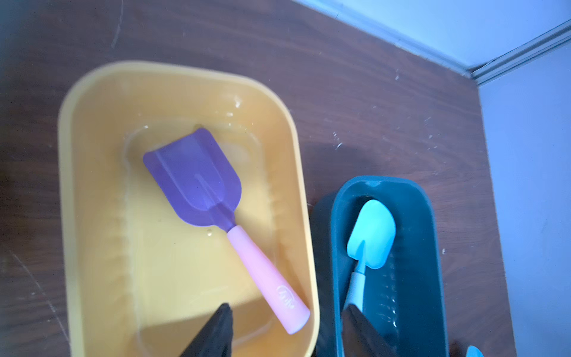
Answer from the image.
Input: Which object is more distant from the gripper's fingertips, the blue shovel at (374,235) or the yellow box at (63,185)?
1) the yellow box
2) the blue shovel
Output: 2
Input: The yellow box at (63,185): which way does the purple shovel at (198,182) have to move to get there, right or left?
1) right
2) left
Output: 2
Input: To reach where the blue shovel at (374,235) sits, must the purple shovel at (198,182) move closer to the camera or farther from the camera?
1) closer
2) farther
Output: 2
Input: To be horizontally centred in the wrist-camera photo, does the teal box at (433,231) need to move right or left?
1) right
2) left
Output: 2
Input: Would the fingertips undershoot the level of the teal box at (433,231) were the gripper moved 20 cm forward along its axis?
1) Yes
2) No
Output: 2
